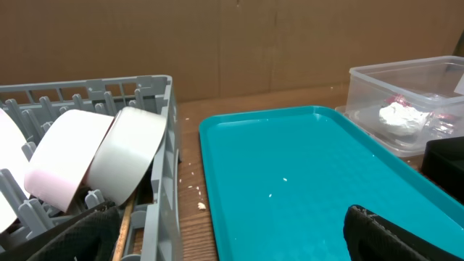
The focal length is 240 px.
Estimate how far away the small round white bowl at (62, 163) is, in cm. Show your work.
True size: about 5.4 cm
Opposite edges: (41, 140), (89, 165)
Size in the image = sqrt((89 - 41)^2 + (165 - 140)^2) = 54 px
Depth = focal length * true size / size in the image = 240 * 5.4 / 54 = 24.0 cm
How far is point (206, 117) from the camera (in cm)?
53.6
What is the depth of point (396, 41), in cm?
69.8
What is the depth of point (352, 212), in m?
0.090
